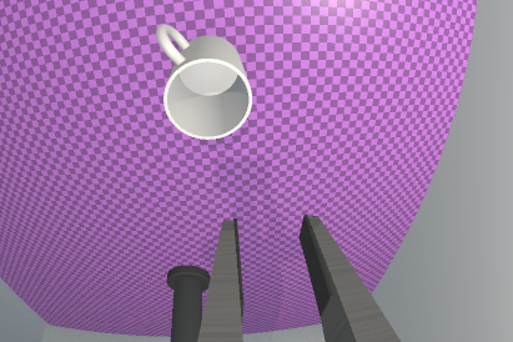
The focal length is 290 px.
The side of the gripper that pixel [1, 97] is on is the left.
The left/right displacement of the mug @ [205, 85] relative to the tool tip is 3.5 cm to the left.
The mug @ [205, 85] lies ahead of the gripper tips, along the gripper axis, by 25.0 cm.
